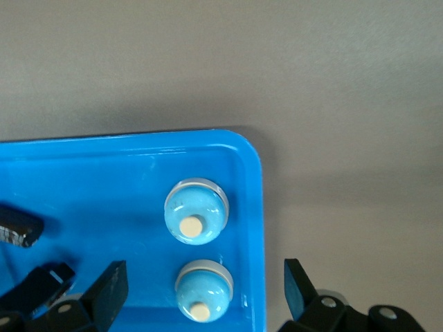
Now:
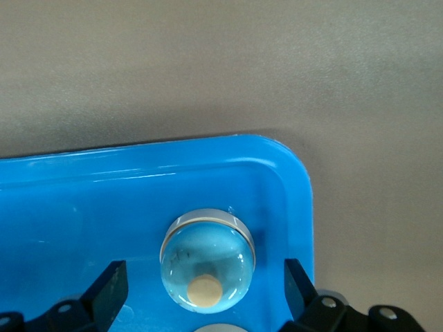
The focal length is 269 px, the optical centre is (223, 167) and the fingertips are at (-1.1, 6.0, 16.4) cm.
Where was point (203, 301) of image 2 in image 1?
[189, 232]
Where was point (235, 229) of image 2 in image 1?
[215, 192]
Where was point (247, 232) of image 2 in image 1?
[223, 195]
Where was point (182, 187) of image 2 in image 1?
[182, 162]
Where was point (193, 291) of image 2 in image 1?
[183, 226]
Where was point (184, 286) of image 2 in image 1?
[178, 223]
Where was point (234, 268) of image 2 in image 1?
[212, 215]
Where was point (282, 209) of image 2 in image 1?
[243, 179]
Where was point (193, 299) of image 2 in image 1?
[183, 231]
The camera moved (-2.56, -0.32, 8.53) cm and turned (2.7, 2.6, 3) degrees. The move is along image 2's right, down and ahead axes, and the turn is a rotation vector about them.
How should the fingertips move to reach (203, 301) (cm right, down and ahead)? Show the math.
Match in image 1: (189, 232)
Lens distortion: small
Corrected for the turn = (189, 232) rotated by (-2.7, -2.6, -3) degrees = (180, 248)
Parallax in y = 248 - 301 = -53 px
Pixels from centre = 248 - 167 = 81 px
Depth = (focal length · move down - pixels from centre · move ahead) / parallax = (269 · (-0.32) - 81 · 8.53) / (-53) = (-86.08 - 690.93) / (-53) = -777.01 / (-53) = 14.7 cm
Right of the camera = (x - centre x) · depth / focal length = (203 - 223) · 14.7 / 269 = -1.1 cm
Down from the camera = (y - centre y) · depth / focal length = (301 - 167) · 14.7 / 269 = 7.3 cm
Offset = (right, down, depth) - fingertips = (-1.1, 7.3, 14.7) - (-1.1, 6.0, 16.4) = (0.0, 1.3, -1.7) cm
Between the fingers? maybe
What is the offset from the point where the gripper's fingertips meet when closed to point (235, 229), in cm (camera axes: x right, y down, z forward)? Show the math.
Match in image 1: (215, 192)
Lens distortion: small
Corrected for the turn = (215, 192) rotated by (-2.7, -2.6, -3) degrees = (204, 206)
Parallax in x = 204 - 235 = -31 px
Pixels from centre = 204 - 223 = -19 px
Depth = (focal length · move right - pixels from centre · move ahead) / parallax = (269 · (-2.56) - (-19) · 8.53) / (-31) = (-688.64 - (-162.07)) / (-31) = -526.57 / (-31) = 17.0 cm
Right of the camera = (x - centre x) · depth / focal length = (235 - 223) · 17.0 / 269 = 0.8 cm
Down from the camera = (y - centre y) · depth / focal length = (229 - 167) · 17.0 / 269 = 3.9 cm
Offset = (right, down, depth) - fingertips = (0.8, 3.9, 17.0) - (-1.1, 6.0, 16.4) = (1.9, -2.1, 0.6) cm
Between the fingers? no
